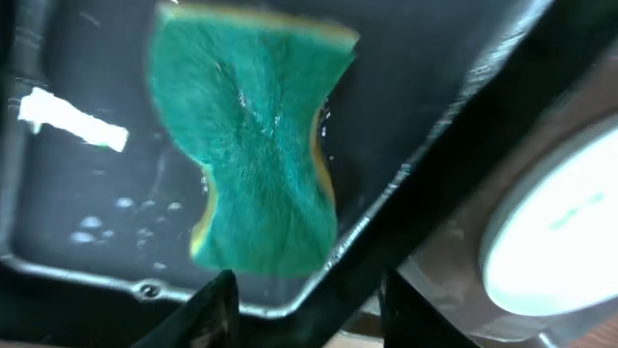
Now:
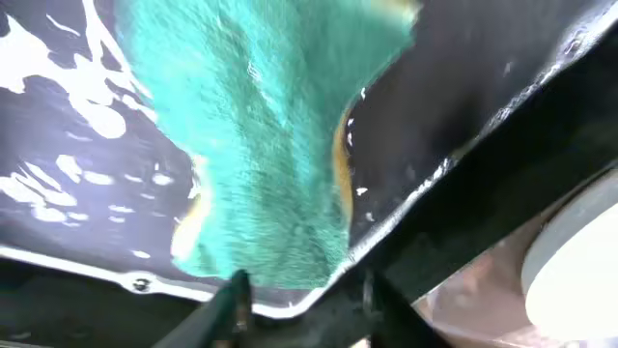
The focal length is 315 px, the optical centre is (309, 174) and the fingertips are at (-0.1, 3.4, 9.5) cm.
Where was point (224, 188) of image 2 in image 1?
[228, 188]
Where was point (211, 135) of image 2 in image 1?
[215, 146]
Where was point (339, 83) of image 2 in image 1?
[306, 96]
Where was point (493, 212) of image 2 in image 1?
[441, 197]
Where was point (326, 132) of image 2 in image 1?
[303, 134]
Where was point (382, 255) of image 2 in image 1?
[362, 248]
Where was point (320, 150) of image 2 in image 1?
[300, 149]
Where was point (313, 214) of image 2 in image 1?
[302, 203]
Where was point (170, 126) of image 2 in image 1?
[183, 141]
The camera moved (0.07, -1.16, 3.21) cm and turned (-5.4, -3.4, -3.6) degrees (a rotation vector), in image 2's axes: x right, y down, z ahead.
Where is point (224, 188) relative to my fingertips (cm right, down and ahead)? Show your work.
In image 1: (228, 188)
Lens distortion: small
Without the rotation = (228, 188) rotated by (5.4, 3.4, 3.6) degrees = (248, 154)
Shift in y = 154 - 188 = -34 px
Pixels from centre = 154 - 174 = -20 px
Depth = (focal length * move down - pixels from centre * move ahead) / shift = (315 * (-1.16) - (-20) * 3.21) / (-34) = (-365.4 - (-64.2)) / (-34) = -301.2 / (-34) = 8.9 cm
Right of the camera = (x - centre x) * depth / focal length = (224 - 309) * 8.9 / 315 = -2.4 cm
Down from the camera = (y - centre y) * depth / focal length = (188 - 174) * 8.9 / 315 = 0.4 cm
From the fingertips = (right, down, depth) - fingertips = (-2.4, 0.4, 8.9) - (-0.1, 3.4, 9.5) = (-2.3, -3.0, -0.6) cm
Between the fingers? no
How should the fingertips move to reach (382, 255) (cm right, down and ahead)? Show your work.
In image 1: (362, 248)
Lens distortion: small
Without the rotation = (362, 248) rotated by (5.4, 3.4, 3.6) degrees = (376, 222)
Shift in y = 222 - 255 = -33 px
Pixels from centre = 222 - 174 = 48 px
Depth = (focal length * move down - pixels from centre * move ahead) / shift = (315 * (-1.16) - 48 * 3.21) / (-33) = (-365.4 - 154.08) / (-33) = -519.48 / (-33) = 15.7 cm
Right of the camera = (x - centre x) * depth / focal length = (382 - 309) * 15.7 / 315 = 3.6 cm
Down from the camera = (y - centre y) * depth / focal length = (255 - 174) * 15.7 / 315 = 4.0 cm
From the fingertips = (right, down, depth) - fingertips = (3.6, 4.0, 15.7) - (-0.1, 3.4, 9.5) = (3.7, 0.6, 6.2) cm
Between the fingers? no
